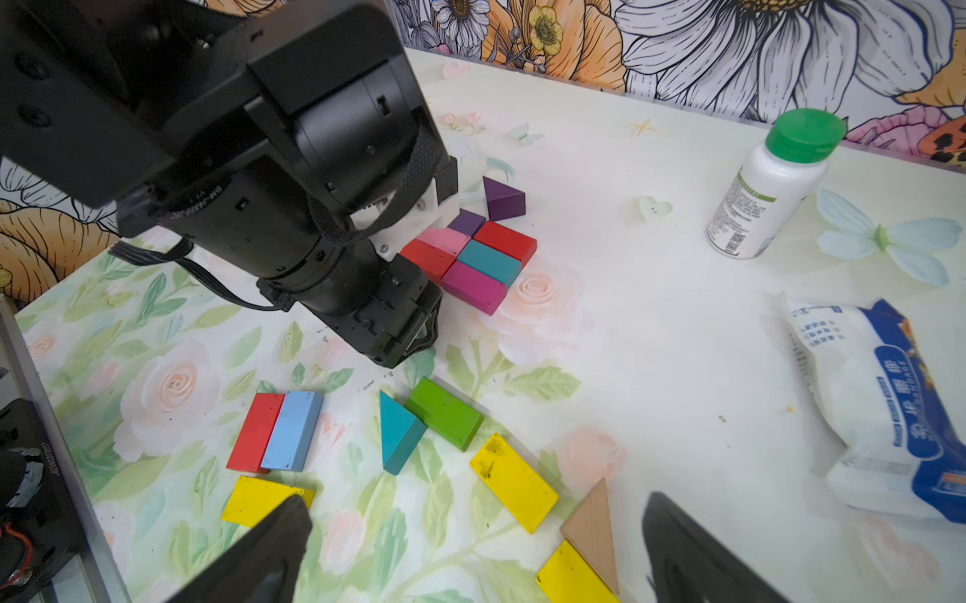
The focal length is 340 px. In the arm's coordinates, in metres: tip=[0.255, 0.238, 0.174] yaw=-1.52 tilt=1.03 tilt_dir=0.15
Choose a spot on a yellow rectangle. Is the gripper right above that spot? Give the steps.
Yellow rectangle: at (511, 478)
Going straight down, the gripper lands at: (513, 527)
Offset right in the picture ≈ 0.000 m
Offset up in the picture ≈ 0.028 m
Picture right, in the arm's axes = (cos(yaw), sin(yaw)) = (cos(-1.52), sin(-1.52)) = (0.051, -0.999)
Picture up, in the arm's axes = (-sin(yaw), cos(yaw)) = (0.999, 0.051)
Move = offset right × picture right + offset up × picture up = 0.000 × (0.051, -0.999) + 0.028 × (0.999, 0.051) = (0.028, 0.001) m
New position = tip + move = (0.255, 0.238) + (0.028, 0.001) = (0.283, 0.239) m
Distance to move = √(0.028² + 0.001²) = 0.028 m
Lined up (within 0.02 m)? 0.028 ≥ 0.02, so no
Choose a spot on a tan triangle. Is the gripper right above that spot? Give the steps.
Tan triangle: at (585, 528)
Going straight down, the gripper lands at: (513, 527)
Offset right in the picture ≈ 0.045 m
Offset up in the picture ≈ 0.000 m
Picture right, in the arm's axes = (cos(yaw), sin(yaw)) = (cos(-1.52), sin(-1.52)) = (0.051, -0.999)
Picture up, in the arm's axes = (-sin(yaw), cos(yaw)) = (0.999, 0.051)
Move = offset right × picture right + offset up × picture up = 0.045 × (0.051, -0.999) + 0.000 × (0.999, 0.051) = (0.002, -0.045) m
New position = tip + move = (0.255, 0.238) + (0.002, -0.045) = (0.257, 0.193) m
Distance to move = √(0.002² + (-0.045)²) = 0.045 m
Lined up (within 0.02 m)? 0.045 ≥ 0.02, so no
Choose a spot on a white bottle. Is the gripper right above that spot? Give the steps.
White bottle: at (783, 170)
Going straight down, the gripper lands at: (513, 527)
Offset right in the picture ≈ 0.212 m
Offset up in the picture ≈ 0.208 m
Picture right, in the arm's axes = (cos(yaw), sin(yaw)) = (cos(-1.52), sin(-1.52)) = (0.051, -0.999)
Picture up, in the arm's axes = (-sin(yaw), cos(yaw)) = (0.999, 0.051)
Move = offset right × picture right + offset up × picture up = 0.212 × (0.051, -0.999) + 0.208 × (0.999, 0.051) = (0.219, -0.201) m
New position = tip + move = (0.255, 0.238) + (0.219, -0.201) = (0.474, 0.037) m
Distance to move = √(0.219² + (-0.201)²) = 0.297 m
Lined up (within 0.02 m)? 0.297 ≥ 0.02, so no
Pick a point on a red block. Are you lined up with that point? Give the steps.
Red block: at (266, 405)
Going straight down, the gripper lands at: (513, 527)
Offset right in the picture ≈ -0.205 m
Offset up in the picture ≈ 0.084 m
Picture right, in the arm's axes = (cos(yaw), sin(yaw)) = (cos(-1.52), sin(-1.52)) = (0.051, -0.999)
Picture up, in the arm's axes = (-sin(yaw), cos(yaw)) = (0.999, 0.051)
Move = offset right × picture right + offset up × picture up = -0.205 × (0.051, -0.999) + 0.084 × (0.999, 0.051) = (0.073, 0.209) m
New position = tip + move = (0.255, 0.238) + (0.073, 0.209) = (0.328, 0.447) m
Distance to move = √(0.073² + 0.209²) = 0.221 m
Lined up (within 0.02 m)? 0.221 ≥ 0.02, so no
